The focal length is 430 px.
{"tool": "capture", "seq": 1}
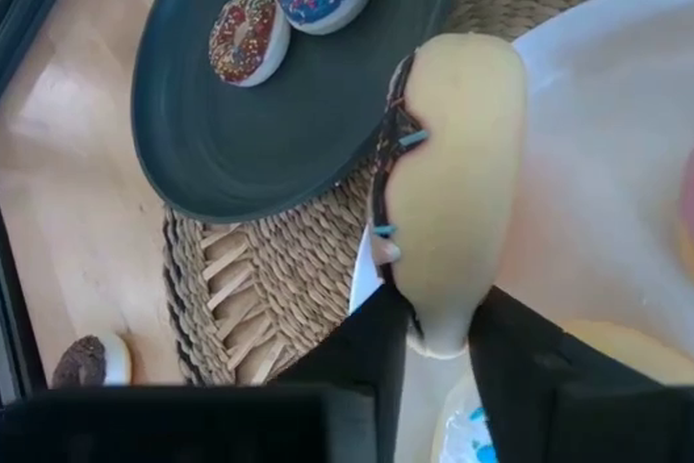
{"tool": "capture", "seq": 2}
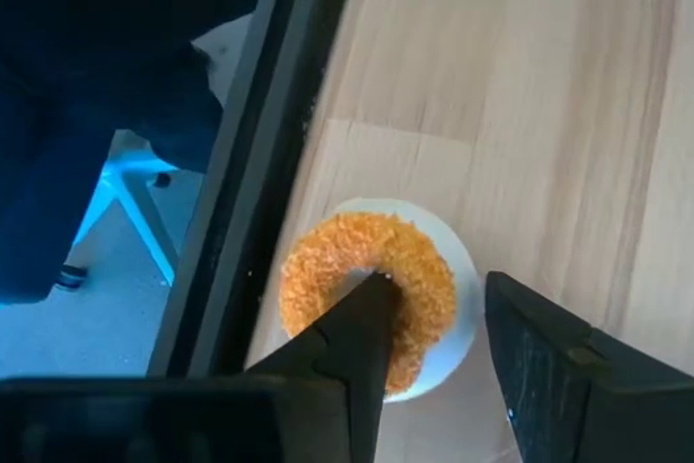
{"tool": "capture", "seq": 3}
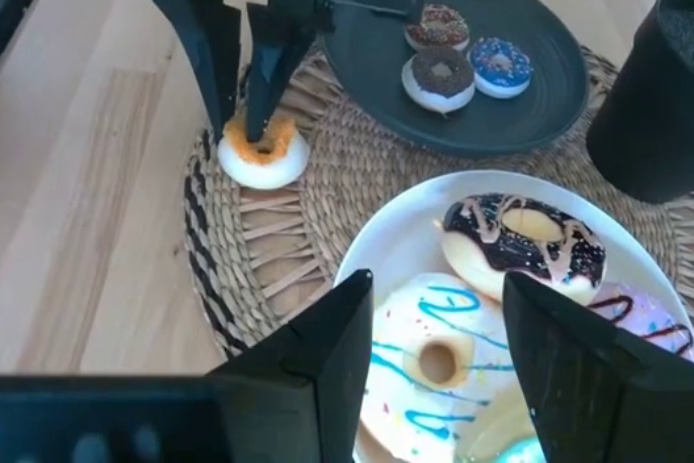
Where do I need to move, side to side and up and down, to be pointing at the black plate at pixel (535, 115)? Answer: 8.2 cm to the right, 2.1 cm up
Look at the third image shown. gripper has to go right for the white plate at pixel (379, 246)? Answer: no
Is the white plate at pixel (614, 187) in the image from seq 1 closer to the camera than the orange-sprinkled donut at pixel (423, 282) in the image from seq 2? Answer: no
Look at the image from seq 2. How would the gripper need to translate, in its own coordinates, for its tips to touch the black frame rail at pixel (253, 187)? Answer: 5.5 cm to the left, 2.1 cm up, 2.8 cm forward
